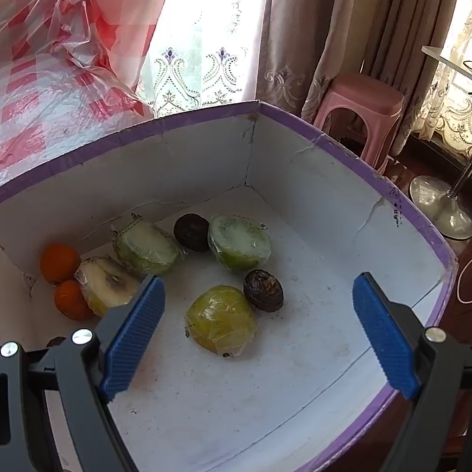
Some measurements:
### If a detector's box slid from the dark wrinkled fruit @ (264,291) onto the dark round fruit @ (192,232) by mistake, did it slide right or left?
left

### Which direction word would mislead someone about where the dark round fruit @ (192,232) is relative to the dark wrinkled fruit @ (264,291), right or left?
right

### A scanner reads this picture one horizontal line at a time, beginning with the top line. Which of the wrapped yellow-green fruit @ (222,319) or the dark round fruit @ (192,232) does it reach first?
the dark round fruit

